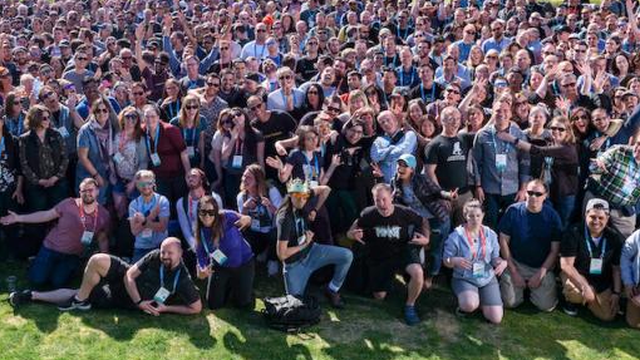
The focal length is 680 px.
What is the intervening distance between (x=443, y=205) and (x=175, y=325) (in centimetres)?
297

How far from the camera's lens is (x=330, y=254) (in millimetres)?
6988

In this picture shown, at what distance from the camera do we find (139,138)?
759 cm

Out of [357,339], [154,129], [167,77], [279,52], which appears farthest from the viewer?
[279,52]

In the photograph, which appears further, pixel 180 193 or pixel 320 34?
pixel 320 34

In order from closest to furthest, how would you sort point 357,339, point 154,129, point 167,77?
point 357,339 → point 154,129 → point 167,77

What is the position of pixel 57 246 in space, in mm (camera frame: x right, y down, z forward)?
(-2782, 704, 7153)

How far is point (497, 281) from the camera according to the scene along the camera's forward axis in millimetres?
6888

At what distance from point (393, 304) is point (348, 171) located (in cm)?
151

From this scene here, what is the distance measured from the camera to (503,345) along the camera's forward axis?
6330mm

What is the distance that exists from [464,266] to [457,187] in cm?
95

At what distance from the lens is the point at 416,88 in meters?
9.29

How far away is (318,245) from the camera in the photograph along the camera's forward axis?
23.1 feet

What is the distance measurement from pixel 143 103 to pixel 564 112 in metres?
5.06

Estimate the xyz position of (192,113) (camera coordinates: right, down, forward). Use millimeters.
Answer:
(-1482, -774, 7848)

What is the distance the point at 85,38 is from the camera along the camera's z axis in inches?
486

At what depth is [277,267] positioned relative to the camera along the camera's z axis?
7633 millimetres

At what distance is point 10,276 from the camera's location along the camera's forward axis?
7.19 m

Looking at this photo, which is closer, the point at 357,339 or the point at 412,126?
the point at 357,339

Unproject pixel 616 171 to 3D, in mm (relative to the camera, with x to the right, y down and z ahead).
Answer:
(3115, -93, 7124)

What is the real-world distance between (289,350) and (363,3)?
1366 cm

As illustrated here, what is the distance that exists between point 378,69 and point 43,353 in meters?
6.19

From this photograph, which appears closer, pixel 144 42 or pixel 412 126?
pixel 412 126
